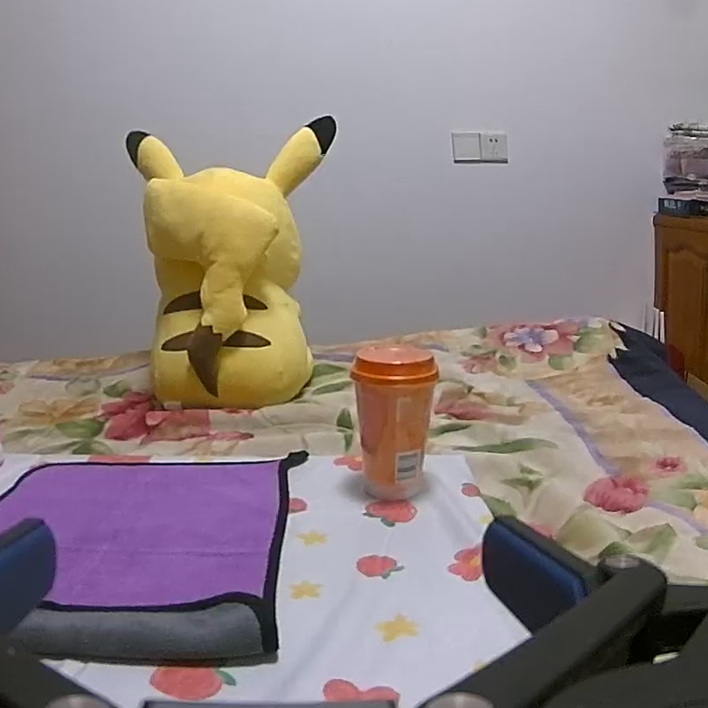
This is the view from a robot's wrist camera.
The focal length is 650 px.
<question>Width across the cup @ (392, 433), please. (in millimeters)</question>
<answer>70 millimeters</answer>
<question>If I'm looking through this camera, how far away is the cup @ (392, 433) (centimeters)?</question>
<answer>57.5 centimeters</answer>
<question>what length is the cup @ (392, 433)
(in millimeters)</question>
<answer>146 millimeters</answer>
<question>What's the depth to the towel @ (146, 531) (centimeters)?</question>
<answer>54.9 centimeters</answer>
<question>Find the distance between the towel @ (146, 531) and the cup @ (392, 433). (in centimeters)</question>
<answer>23.5 centimeters</answer>
